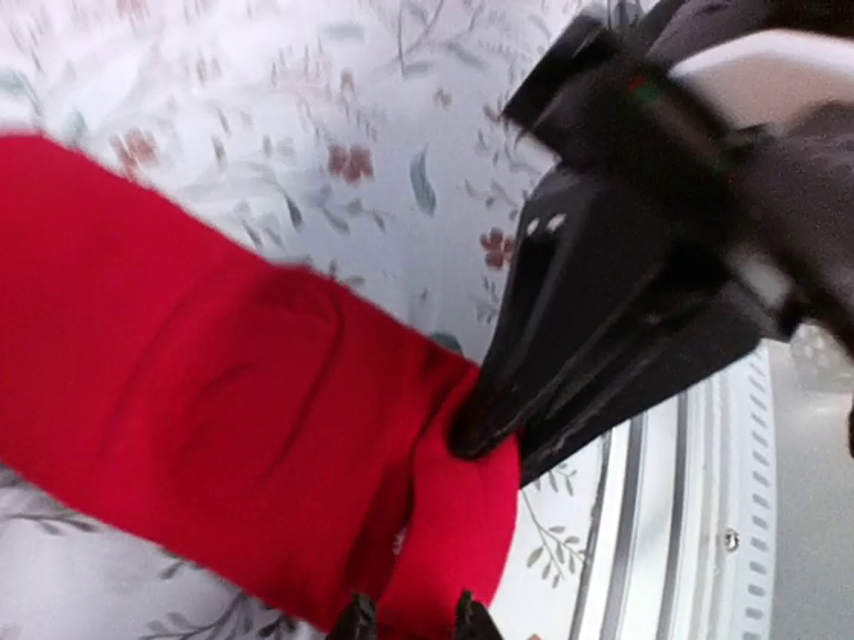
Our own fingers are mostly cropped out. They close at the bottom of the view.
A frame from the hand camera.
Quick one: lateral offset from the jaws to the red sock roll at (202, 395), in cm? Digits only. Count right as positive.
-5.1
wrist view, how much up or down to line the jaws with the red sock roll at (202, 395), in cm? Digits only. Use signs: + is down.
-2.9
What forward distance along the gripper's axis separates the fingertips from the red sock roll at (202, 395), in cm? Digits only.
4.0
